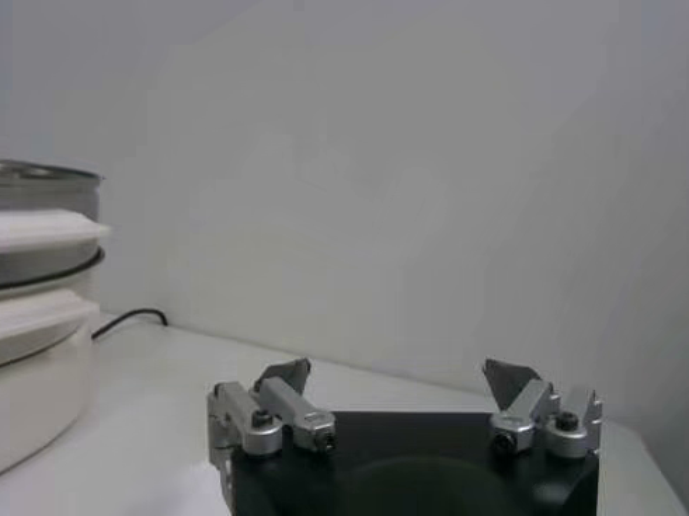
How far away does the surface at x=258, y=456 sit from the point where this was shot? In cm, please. 14.2
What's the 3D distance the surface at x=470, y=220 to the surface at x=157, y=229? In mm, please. 441
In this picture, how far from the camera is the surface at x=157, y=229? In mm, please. 680
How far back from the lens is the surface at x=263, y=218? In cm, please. 62.6
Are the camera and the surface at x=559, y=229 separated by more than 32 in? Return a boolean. False
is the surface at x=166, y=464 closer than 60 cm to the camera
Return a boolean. True
